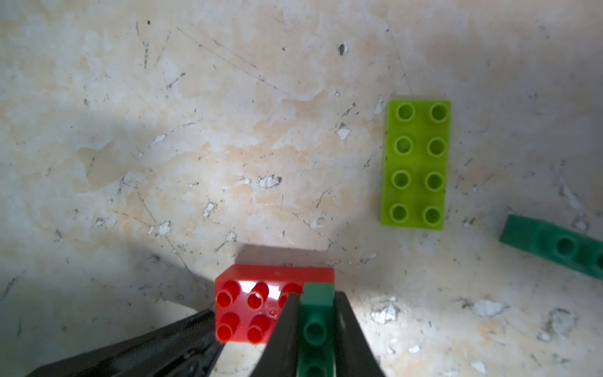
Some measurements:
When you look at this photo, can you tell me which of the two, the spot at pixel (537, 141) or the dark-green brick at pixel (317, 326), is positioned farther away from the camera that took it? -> spot at pixel (537, 141)
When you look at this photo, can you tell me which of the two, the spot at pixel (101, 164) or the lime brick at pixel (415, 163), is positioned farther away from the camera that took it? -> spot at pixel (101, 164)
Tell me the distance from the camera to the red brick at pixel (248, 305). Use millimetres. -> 106
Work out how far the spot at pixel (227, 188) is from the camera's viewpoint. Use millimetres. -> 133
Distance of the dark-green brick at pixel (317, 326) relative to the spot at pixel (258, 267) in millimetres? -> 56
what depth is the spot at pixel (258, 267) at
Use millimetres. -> 125
